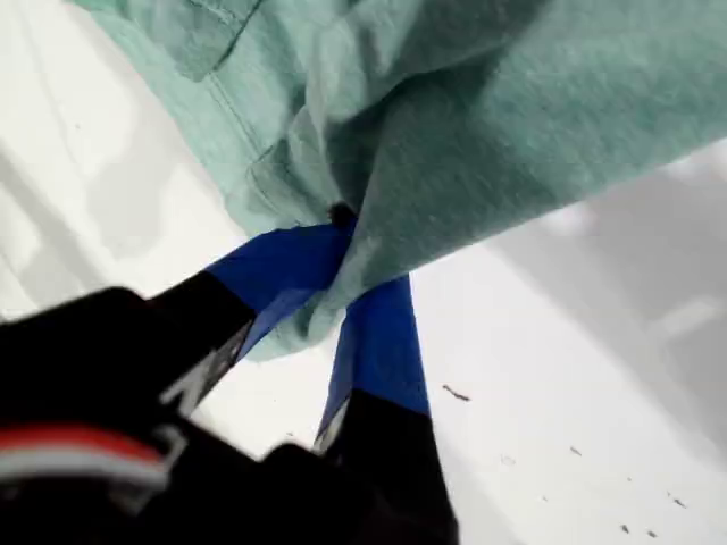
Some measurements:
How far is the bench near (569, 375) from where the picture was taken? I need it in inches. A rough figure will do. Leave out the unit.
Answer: 8
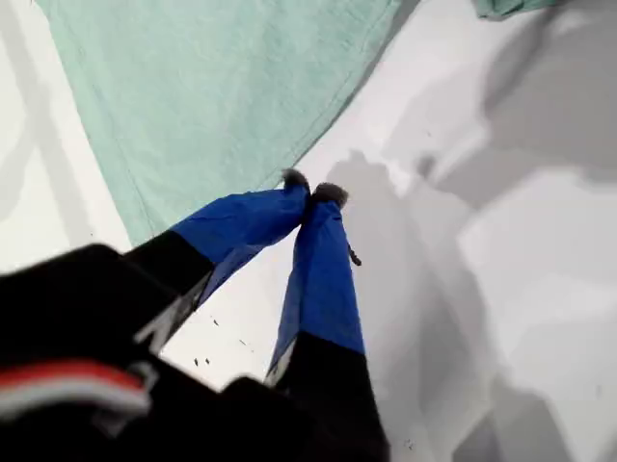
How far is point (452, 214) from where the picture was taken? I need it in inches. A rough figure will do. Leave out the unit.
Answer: 6
